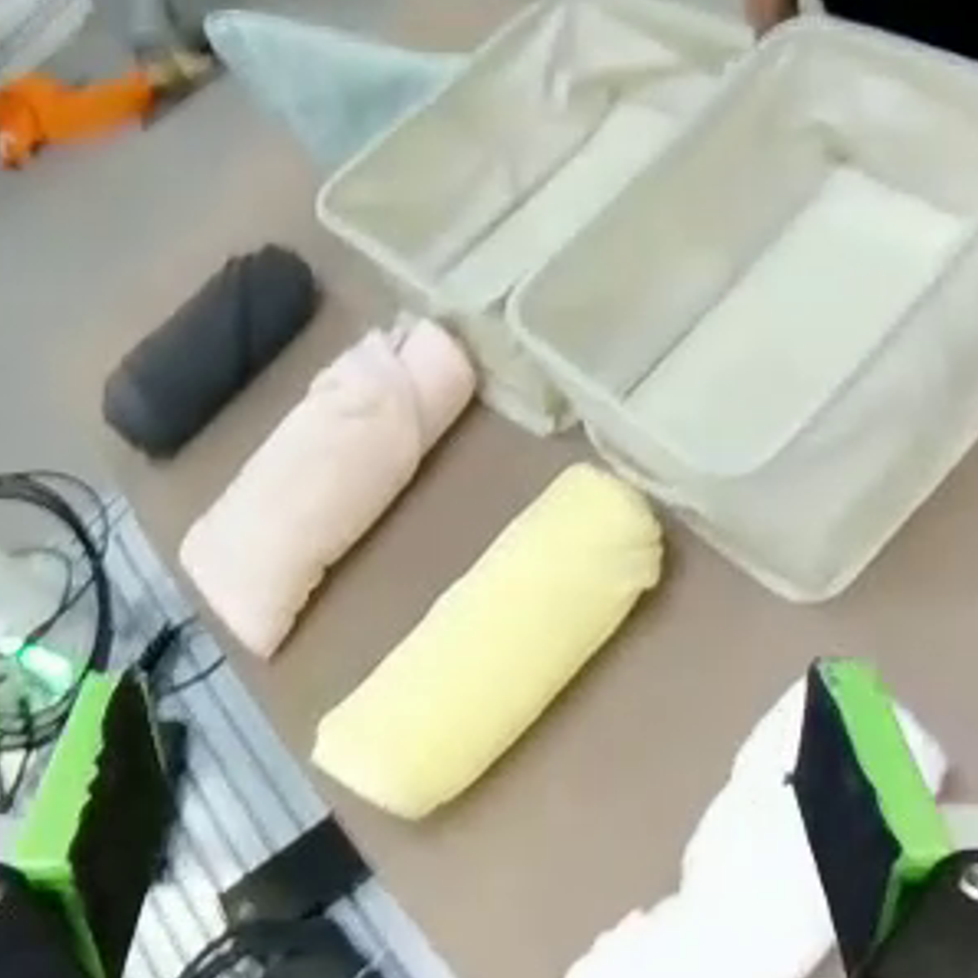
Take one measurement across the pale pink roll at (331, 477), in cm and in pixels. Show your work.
Actual size ≈ 9.1 cm
Endpoints: (273, 431), (378, 515)
Size in the image = √((378 - 273)² + (515 - 431)²) = 134 px
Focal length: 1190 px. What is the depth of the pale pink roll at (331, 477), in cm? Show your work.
Depth = focal length · actual size / size in the image = 1190 · 9.1 / 134 = 80.8 cm
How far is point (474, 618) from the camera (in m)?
0.645
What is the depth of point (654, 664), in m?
0.659
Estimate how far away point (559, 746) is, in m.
0.657
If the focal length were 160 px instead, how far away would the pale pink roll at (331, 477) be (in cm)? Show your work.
Depth = focal length · actual size / size in the image = 160 · 9.1 / 134 = 10.9 cm
